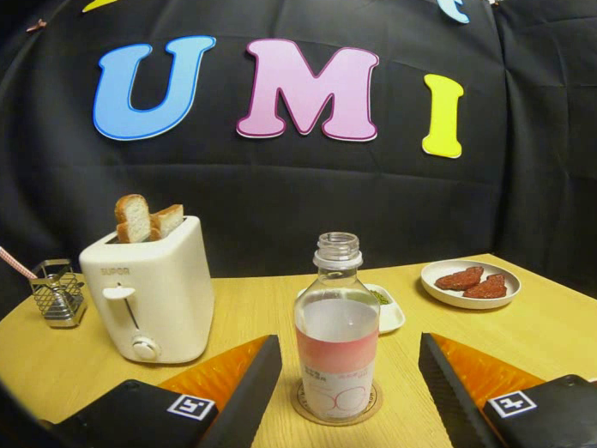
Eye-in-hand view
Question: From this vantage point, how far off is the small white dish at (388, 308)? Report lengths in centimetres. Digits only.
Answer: 39.6

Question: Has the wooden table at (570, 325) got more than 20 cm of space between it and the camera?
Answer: yes

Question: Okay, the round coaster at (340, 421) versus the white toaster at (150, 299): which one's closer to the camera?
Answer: round coaster

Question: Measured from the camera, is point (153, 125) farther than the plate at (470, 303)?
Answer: yes

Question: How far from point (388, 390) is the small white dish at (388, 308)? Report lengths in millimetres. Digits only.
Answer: 191

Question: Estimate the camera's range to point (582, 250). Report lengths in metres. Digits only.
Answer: 0.554

